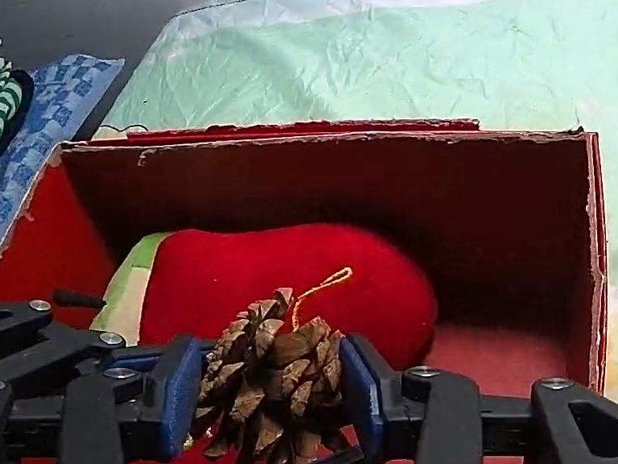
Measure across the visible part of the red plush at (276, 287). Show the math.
Real size ~ 14.8 cm
Opposite edges: (151, 275), (435, 303)
Size in pixels = sqrt((435 - 151)**2 + (303 - 275)**2) = 285 px
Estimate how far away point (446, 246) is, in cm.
31.5
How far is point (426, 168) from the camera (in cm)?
27.4
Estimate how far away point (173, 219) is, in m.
0.364
